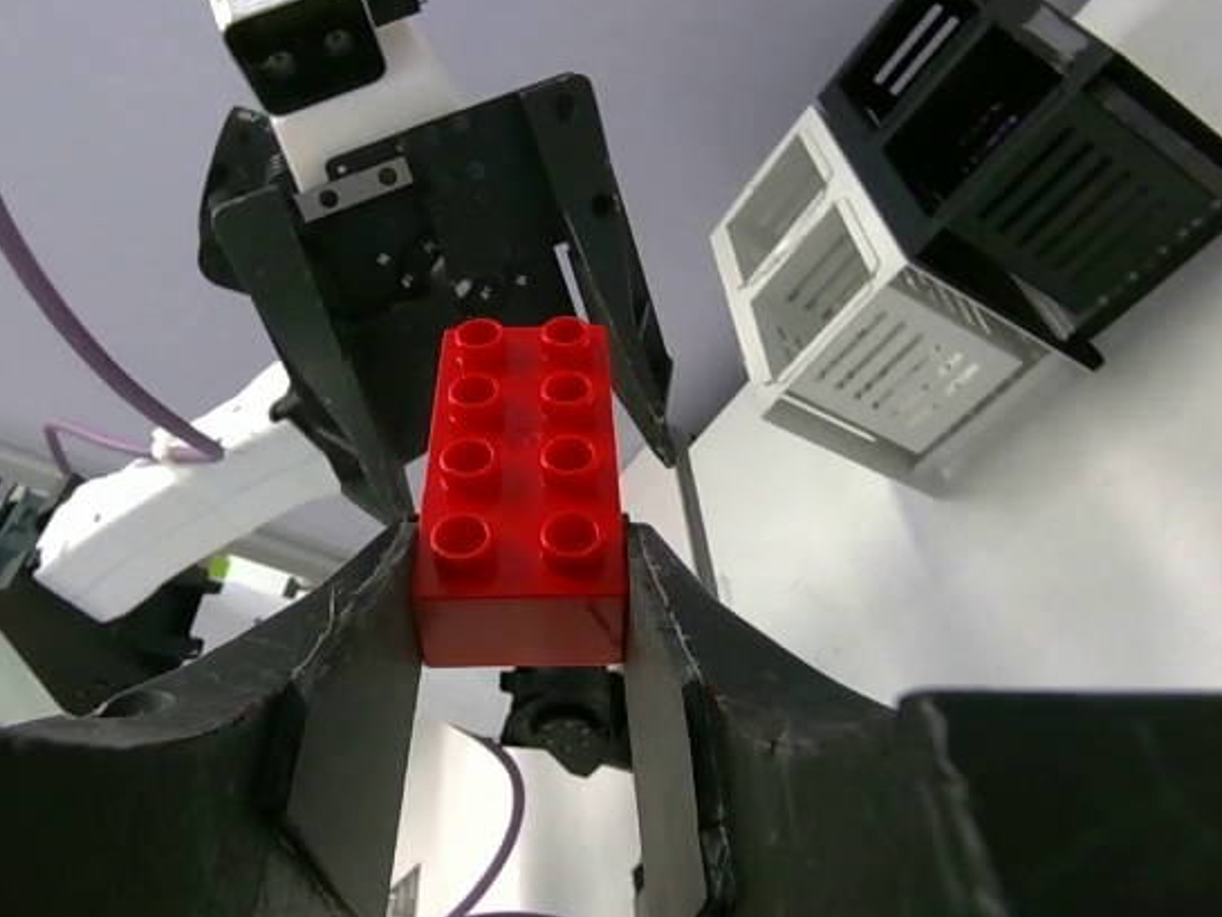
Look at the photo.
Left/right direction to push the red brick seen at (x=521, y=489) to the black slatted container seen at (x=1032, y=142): right.
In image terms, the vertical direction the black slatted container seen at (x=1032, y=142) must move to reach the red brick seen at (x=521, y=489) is down.
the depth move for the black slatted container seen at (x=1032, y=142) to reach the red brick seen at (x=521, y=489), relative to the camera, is closer
